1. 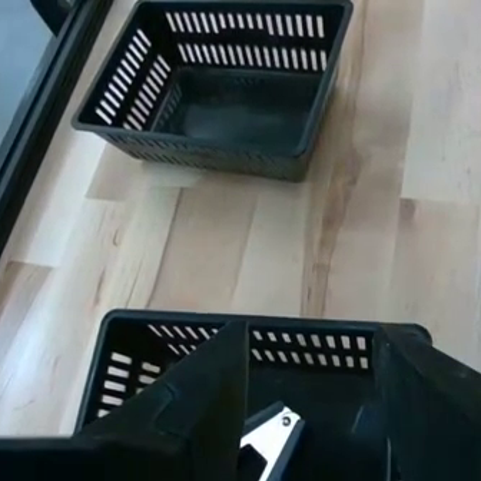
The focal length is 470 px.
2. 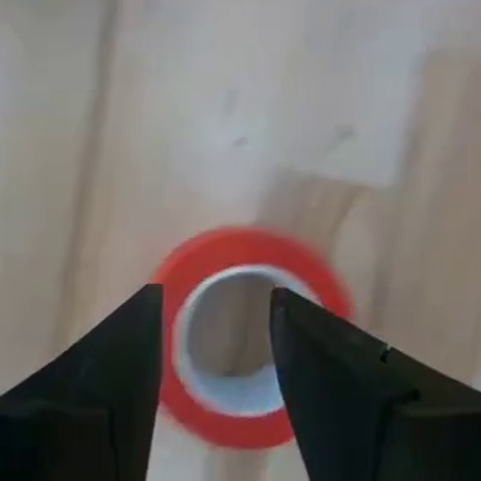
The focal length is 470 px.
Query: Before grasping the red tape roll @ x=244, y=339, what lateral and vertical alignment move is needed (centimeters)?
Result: 1.2 cm to the right; 3.2 cm down
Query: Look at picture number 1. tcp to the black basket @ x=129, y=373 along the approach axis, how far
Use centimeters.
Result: 10.8 cm
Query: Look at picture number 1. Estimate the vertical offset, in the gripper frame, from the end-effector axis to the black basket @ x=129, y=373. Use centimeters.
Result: 8.1 cm down
